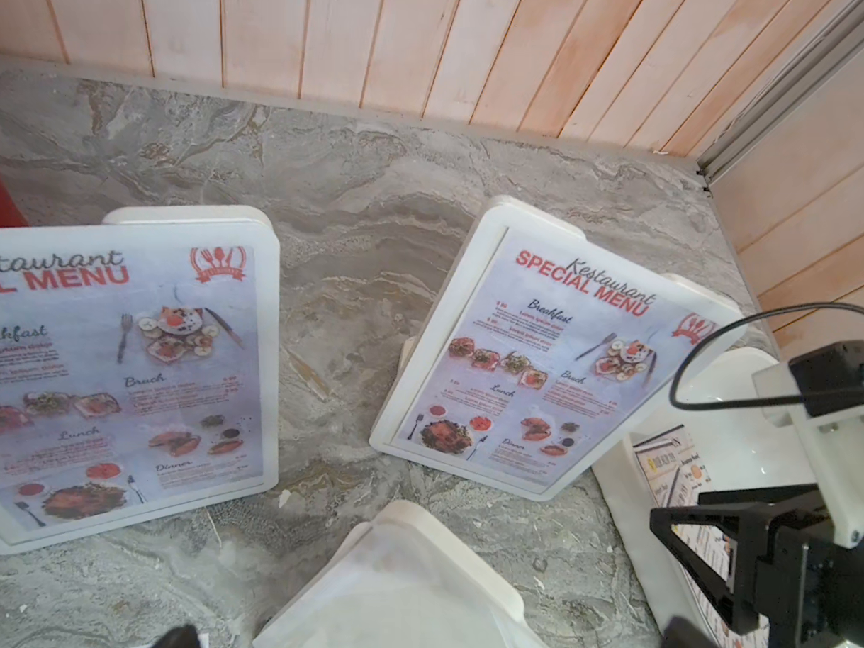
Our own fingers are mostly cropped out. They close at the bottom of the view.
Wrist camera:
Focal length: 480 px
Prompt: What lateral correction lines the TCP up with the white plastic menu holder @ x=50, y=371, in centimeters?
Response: left: 15.7 centimeters

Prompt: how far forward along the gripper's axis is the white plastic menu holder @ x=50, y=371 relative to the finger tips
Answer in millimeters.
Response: about 115 millimeters

